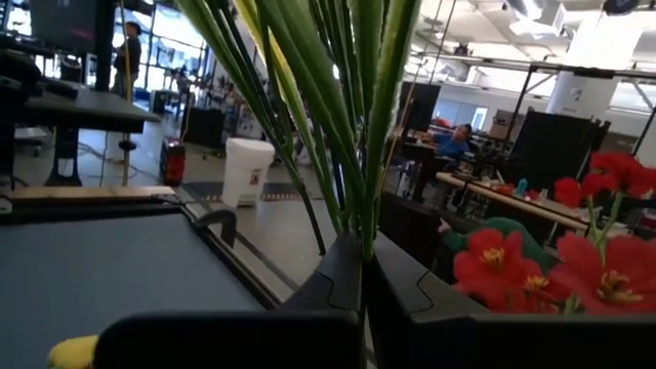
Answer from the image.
lens-to-point at x=533, y=208 distance ... 2.2 m
depth to the point at x=623, y=50 ... 3.9 m
depth margin the point at x=244, y=170 over the point at x=337, y=287 ... 3.1 m
the point at x=207, y=130 or the point at x=11, y=214 farther away ... the point at x=207, y=130
depth of the point at x=167, y=284 ... 0.5 m
the point at x=167, y=284 → the point at x=11, y=214 length ... 0.3 m
